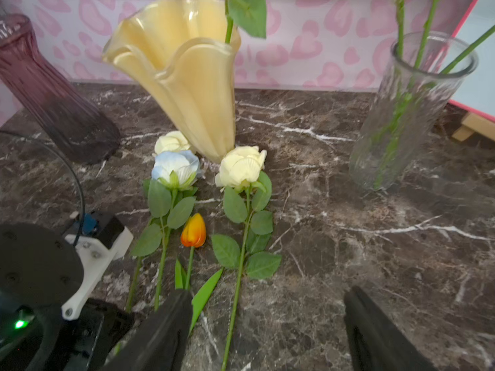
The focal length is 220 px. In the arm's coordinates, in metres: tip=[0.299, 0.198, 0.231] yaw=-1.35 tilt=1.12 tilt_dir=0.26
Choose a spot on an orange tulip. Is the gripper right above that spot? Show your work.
Orange tulip: at (194, 232)
Going straight down, the gripper lands at: (281, 336)
Gap right in the picture ≈ -0.118 m
Gap up in the picture ≈ 0.114 m
Picture right, in the arm's axes = (cos(yaw), sin(yaw)) = (cos(-1.35), sin(-1.35)) = (0.219, -0.976)
Picture up, in the arm's axes = (-sin(yaw), cos(yaw)) = (0.976, 0.219)
Move = gap right × picture right + gap up × picture up = -0.118 × (0.219, -0.976) + 0.114 × (0.976, 0.219) = (0.085, 0.140) m
Goal = tip + move = (0.299, 0.198) + (0.085, 0.140) = (0.384, 0.338) m
Length of the move = √(0.085² + 0.140²) = 0.164 m
Lined up (within 0.02 m)? 0.164 ≥ 0.02, so no
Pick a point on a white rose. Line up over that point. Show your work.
White rose: at (243, 161)
Going straight down, the gripper lands at: (281, 336)
Gap right in the picture ≈ -0.048 m
Gap up in the picture ≈ 0.209 m
Picture right, in the arm's axes = (cos(yaw), sin(yaw)) = (cos(-1.35), sin(-1.35)) = (0.219, -0.976)
Picture up, in the arm's axes = (-sin(yaw), cos(yaw)) = (0.976, 0.219)
Move = gap right × picture right + gap up × picture up = -0.048 × (0.219, -0.976) + 0.209 × (0.976, 0.219) = (0.193, 0.093) m
Goal = tip + move = (0.299, 0.198) + (0.193, 0.093) = (0.492, 0.291) m
Length of the move = √(0.193² + 0.093²) = 0.214 m
Lined up already (within 0.02 m)? 0.214 ≥ 0.02, so no
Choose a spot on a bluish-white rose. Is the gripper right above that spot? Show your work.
Bluish-white rose: at (177, 167)
Going straight down, the gripper lands at: (281, 336)
Gap right in the picture ≈ -0.151 m
Gap up in the picture ≈ 0.199 m
Picture right, in the arm's axes = (cos(yaw), sin(yaw)) = (cos(-1.35), sin(-1.35)) = (0.219, -0.976)
Picture up, in the arm's axes = (-sin(yaw), cos(yaw)) = (0.976, 0.219)
Move = gap right × picture right + gap up × picture up = -0.151 × (0.219, -0.976) + 0.199 × (0.976, 0.219) = (0.161, 0.191) m
Goal = tip + move = (0.299, 0.198) + (0.161, 0.191) = (0.460, 0.389) m
Length of the move = √(0.161² + 0.191²) = 0.250 m
Lined up (within 0.02 m)? 0.250 ≥ 0.02, so no
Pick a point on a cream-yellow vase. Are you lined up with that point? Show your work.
Cream-yellow vase: at (165, 46)
Going straight down, the gripper lands at: (281, 336)
Gap right in the picture ≈ -0.128 m
Gap up in the picture ≈ 0.274 m
Picture right, in the arm's axes = (cos(yaw), sin(yaw)) = (cos(-1.35), sin(-1.35)) = (0.219, -0.976)
Picture up, in the arm's axes = (-sin(yaw), cos(yaw)) = (0.976, 0.219)
Move = gap right × picture right + gap up × picture up = -0.128 × (0.219, -0.976) + 0.274 × (0.976, 0.219) = (0.239, 0.185) m
Goal = tip + move = (0.299, 0.198) + (0.239, 0.185) = (0.538, 0.383) m
Length of the move = √(0.239² + 0.185²) = 0.302 m
Lined up (within 0.02 m)? 0.302 ≥ 0.02, so no
